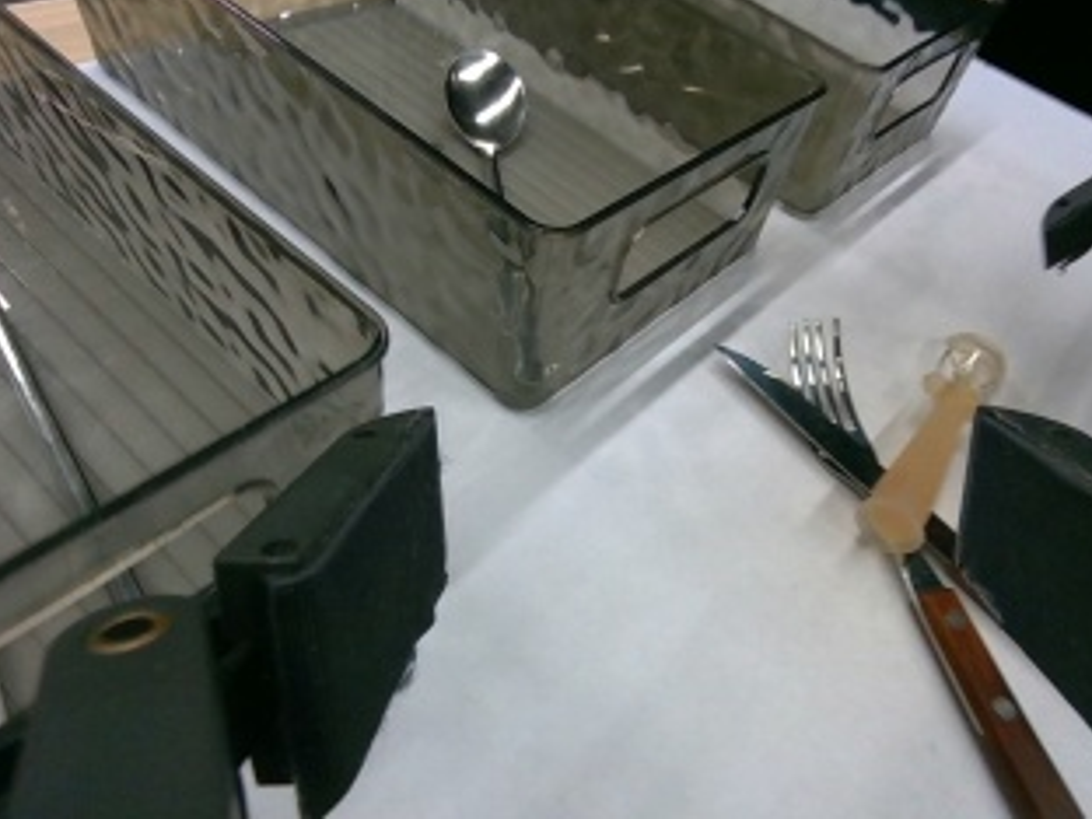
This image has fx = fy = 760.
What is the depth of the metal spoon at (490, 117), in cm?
33.7
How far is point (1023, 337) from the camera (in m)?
0.336
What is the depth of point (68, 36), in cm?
32.8
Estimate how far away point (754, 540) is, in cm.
23.9
